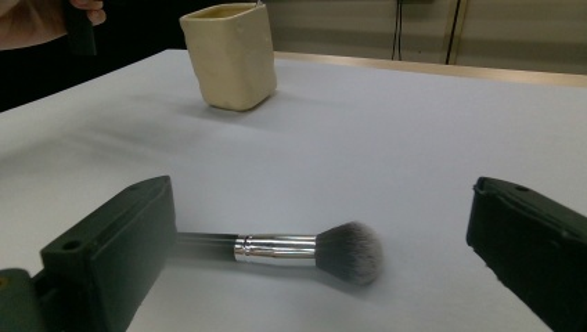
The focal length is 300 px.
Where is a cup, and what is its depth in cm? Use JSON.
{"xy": [227, 31], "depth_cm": 30.8}
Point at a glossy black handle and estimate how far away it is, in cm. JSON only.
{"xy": [78, 24], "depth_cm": 32.6}
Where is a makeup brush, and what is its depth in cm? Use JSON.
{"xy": [341, 251], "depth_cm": 16.8}
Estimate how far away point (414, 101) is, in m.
0.344
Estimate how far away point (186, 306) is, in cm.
17.4
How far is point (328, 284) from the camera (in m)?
0.175
